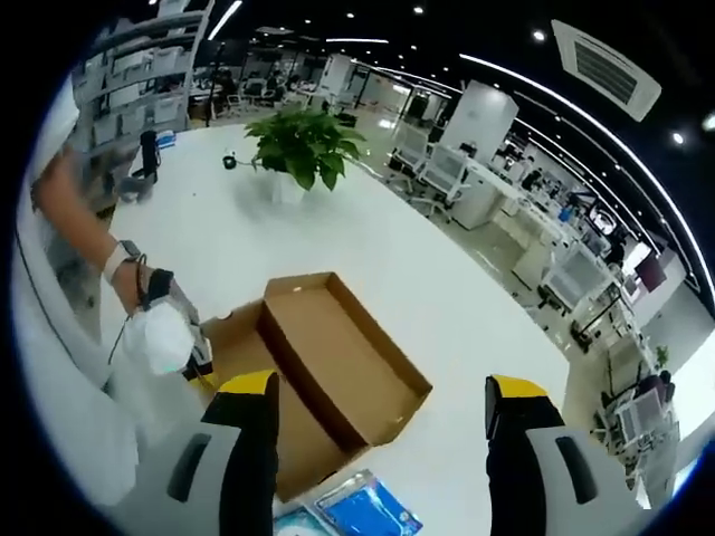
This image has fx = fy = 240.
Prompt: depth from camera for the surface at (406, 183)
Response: ~3294 mm

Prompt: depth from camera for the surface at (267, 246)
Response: ~575 mm

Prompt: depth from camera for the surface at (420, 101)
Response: ~4816 mm

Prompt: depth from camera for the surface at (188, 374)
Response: ~242 mm

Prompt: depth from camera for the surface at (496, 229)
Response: ~3579 mm

